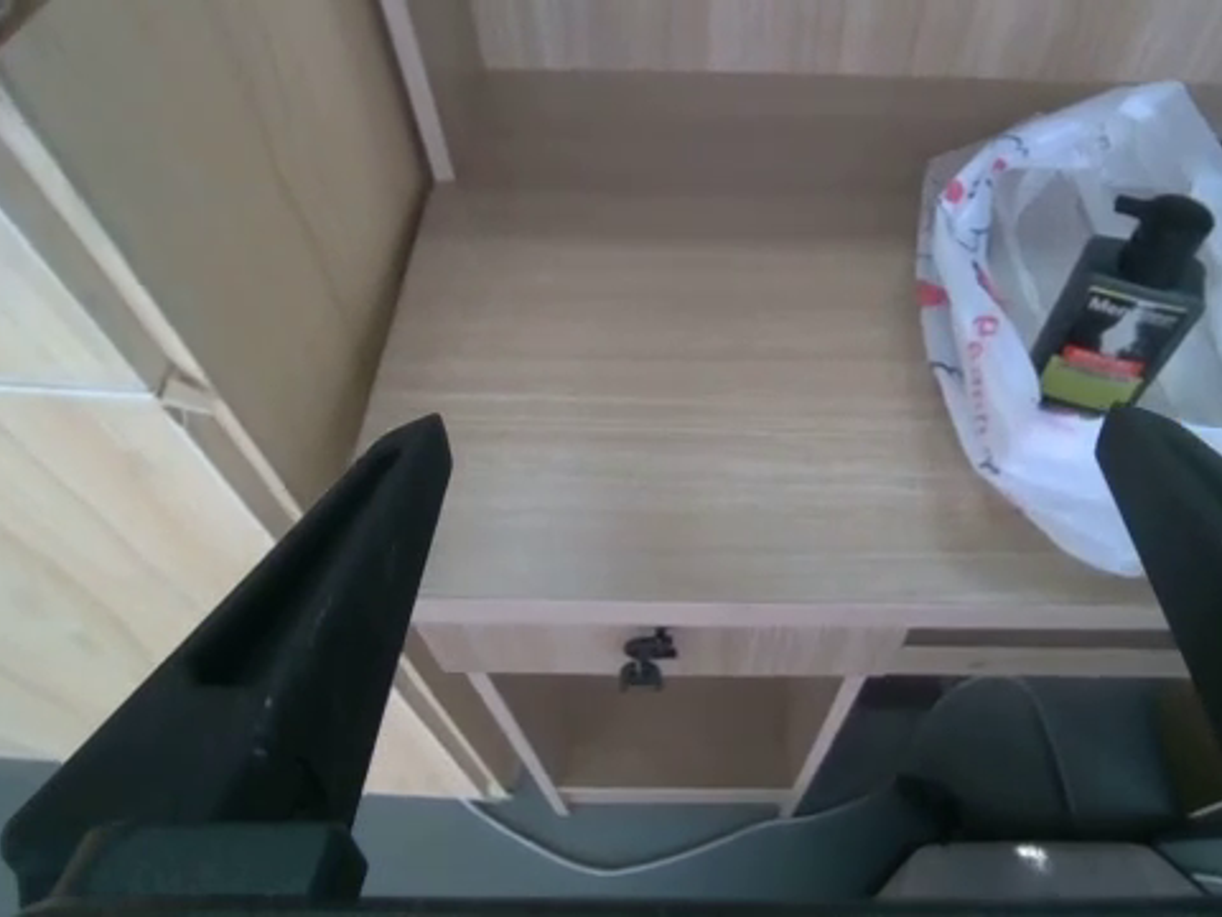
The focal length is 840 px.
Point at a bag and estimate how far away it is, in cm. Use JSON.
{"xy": [1024, 192], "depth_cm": 56.3}
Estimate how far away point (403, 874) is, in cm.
97.2
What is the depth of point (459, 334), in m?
0.506
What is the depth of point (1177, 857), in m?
1.001
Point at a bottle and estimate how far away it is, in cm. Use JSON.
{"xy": [1131, 304], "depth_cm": 41.7}
